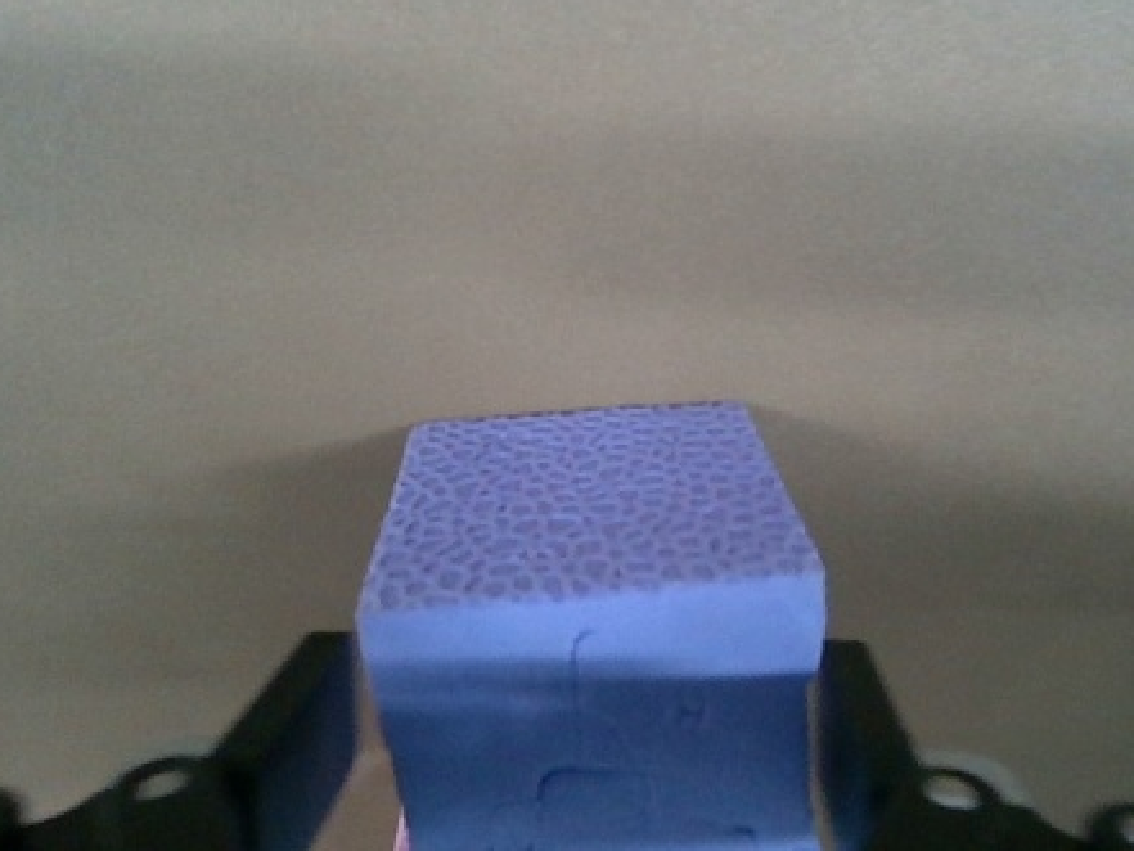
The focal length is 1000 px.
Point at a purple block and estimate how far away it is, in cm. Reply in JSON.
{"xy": [592, 602], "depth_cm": 12.2}
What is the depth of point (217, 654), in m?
0.186
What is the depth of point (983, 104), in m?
0.163
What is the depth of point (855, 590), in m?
0.194
